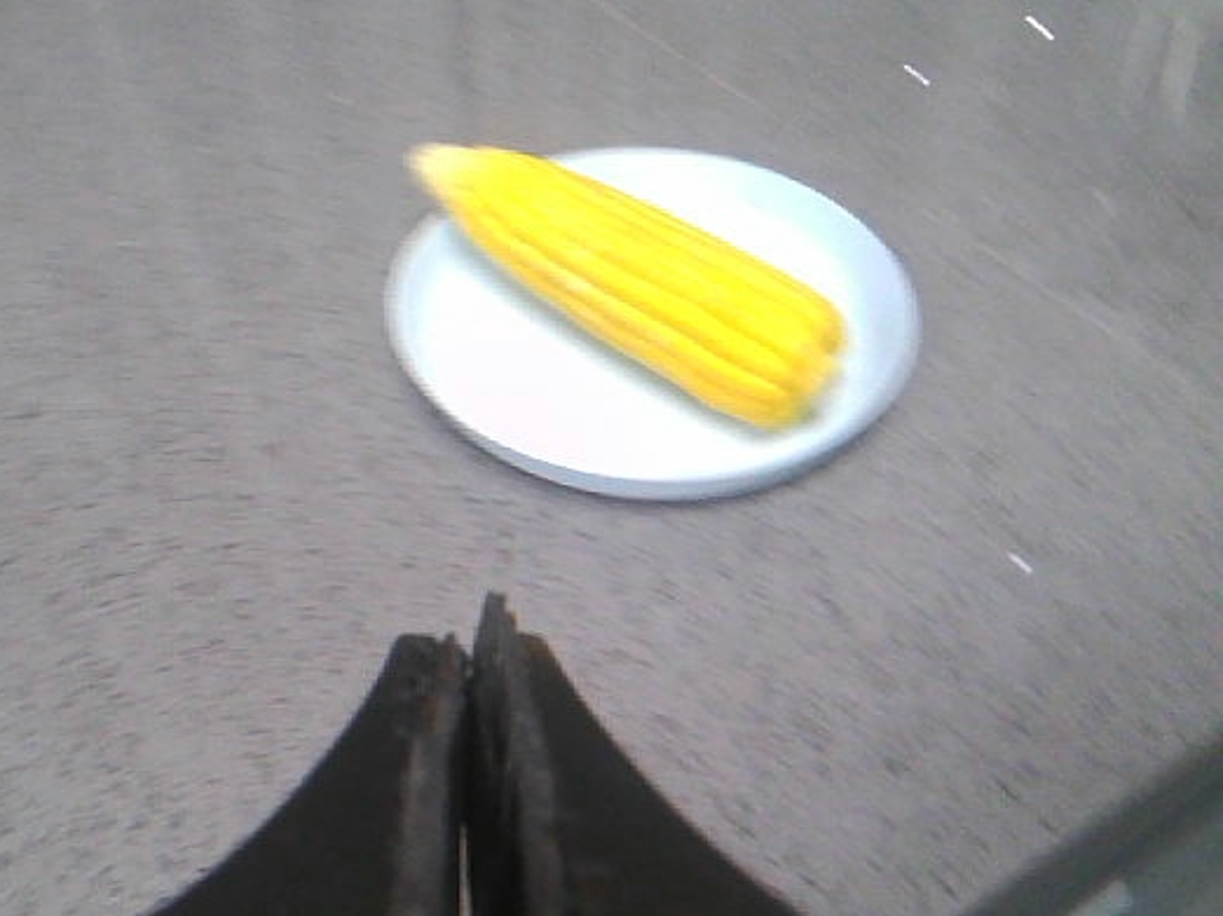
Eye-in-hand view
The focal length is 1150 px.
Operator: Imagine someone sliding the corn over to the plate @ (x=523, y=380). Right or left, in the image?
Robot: Left
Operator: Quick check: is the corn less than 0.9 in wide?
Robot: Nope
